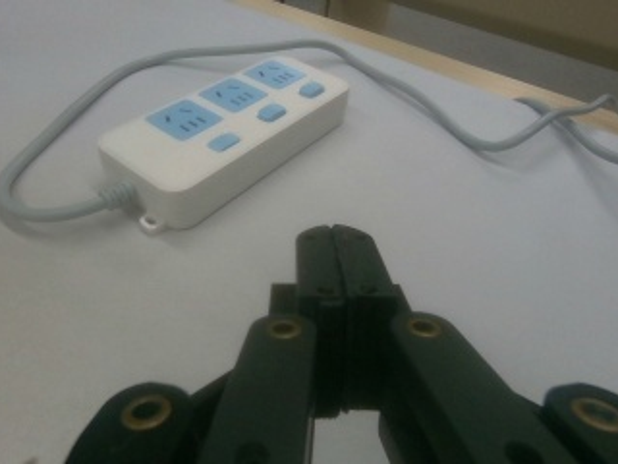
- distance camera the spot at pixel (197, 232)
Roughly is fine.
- ~226 mm
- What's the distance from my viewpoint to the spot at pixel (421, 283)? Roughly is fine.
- ~219 mm
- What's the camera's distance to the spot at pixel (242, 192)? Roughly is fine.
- ~250 mm
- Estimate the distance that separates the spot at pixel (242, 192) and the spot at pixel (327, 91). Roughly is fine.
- ~99 mm
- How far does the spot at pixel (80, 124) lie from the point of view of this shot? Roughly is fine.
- ~284 mm
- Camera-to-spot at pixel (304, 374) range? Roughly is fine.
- ~62 mm
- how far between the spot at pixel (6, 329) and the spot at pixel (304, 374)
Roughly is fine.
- ~174 mm
